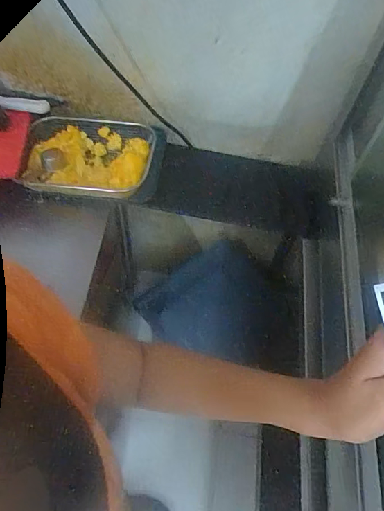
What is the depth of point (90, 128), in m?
0.85
